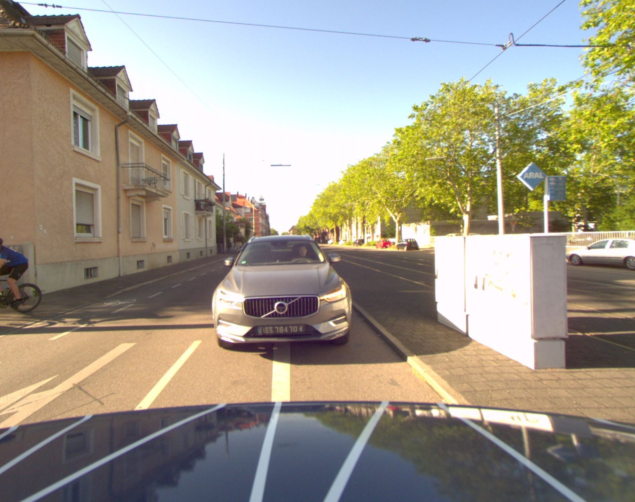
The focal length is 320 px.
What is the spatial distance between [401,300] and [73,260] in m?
10.7

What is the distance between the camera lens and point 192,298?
937cm

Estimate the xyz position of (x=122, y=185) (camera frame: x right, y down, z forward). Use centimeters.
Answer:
(-897, -297, 1335)

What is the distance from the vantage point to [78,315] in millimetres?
7281

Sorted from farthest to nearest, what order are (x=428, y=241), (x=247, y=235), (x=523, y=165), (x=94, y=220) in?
(x=247, y=235), (x=428, y=241), (x=523, y=165), (x=94, y=220)

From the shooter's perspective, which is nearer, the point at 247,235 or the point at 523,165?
the point at 523,165

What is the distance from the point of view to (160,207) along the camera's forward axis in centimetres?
1773

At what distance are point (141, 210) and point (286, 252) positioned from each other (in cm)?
1327

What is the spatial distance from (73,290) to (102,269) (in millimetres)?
1858

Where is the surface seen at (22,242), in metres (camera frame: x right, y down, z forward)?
(-8.61, -0.23, 8.17)

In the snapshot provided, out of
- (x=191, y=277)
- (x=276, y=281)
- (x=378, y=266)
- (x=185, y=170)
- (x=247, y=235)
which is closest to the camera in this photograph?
(x=276, y=281)

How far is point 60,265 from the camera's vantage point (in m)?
9.36

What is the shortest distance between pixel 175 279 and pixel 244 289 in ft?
36.8

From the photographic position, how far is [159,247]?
17.6 metres

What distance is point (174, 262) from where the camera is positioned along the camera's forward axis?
19980mm

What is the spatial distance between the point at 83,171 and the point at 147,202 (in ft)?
17.2

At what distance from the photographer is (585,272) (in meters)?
15.3

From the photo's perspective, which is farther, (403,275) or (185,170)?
(185,170)

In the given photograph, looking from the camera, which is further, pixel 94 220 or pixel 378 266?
pixel 378 266

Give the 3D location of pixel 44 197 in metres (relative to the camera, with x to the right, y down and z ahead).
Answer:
(-8.42, -1.64, 8.69)

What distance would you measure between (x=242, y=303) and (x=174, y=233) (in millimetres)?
18830

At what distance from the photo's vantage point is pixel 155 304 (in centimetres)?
836

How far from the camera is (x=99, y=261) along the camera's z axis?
11.6 meters
